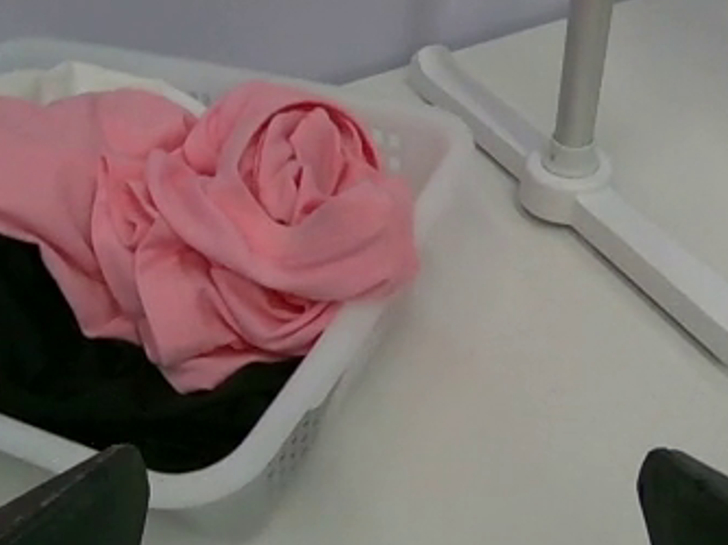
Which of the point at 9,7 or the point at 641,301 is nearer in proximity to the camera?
the point at 641,301

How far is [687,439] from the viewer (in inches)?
16.06

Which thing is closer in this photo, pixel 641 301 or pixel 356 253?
pixel 356 253

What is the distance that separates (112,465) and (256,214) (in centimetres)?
24.6

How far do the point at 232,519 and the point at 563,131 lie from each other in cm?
30.0

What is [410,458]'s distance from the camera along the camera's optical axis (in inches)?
16.65

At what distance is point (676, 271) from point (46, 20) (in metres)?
0.436

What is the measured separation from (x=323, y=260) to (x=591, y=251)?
230 mm

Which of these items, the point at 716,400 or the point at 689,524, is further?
the point at 716,400

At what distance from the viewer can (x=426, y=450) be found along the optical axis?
425 mm

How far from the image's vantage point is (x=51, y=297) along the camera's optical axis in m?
0.376

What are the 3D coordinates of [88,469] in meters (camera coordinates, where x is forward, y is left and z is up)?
(0.130, 0.042, -0.030)

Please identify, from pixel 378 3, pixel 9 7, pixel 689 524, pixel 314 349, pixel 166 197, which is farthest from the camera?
pixel 378 3

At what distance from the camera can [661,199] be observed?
0.545 meters

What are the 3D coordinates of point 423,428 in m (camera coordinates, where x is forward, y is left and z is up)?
(0.436, -0.031, -0.081)

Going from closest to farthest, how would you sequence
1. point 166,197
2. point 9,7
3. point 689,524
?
1. point 689,524
2. point 166,197
3. point 9,7

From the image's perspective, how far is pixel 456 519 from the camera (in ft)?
1.286

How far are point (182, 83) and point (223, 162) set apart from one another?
158 mm

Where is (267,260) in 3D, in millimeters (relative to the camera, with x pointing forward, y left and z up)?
(361, 40, 4)

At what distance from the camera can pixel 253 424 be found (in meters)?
0.352

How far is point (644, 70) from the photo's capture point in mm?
658

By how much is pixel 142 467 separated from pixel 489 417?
0.309m

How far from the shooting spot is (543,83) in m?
0.662
